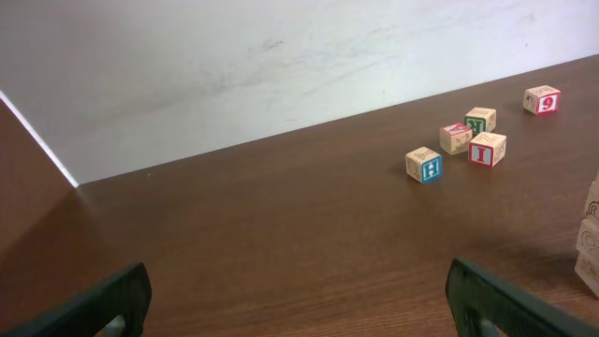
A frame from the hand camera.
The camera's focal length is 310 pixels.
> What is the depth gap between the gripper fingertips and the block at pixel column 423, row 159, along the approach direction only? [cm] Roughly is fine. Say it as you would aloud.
twenty-seven centimetres
